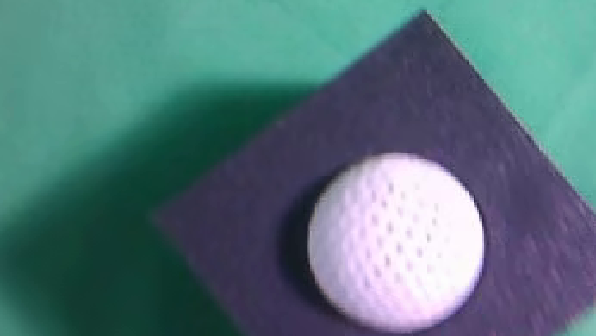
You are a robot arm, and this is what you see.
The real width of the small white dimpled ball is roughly 4.0 cm.
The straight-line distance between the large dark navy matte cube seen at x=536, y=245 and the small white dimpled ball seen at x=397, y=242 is 3.6 cm.
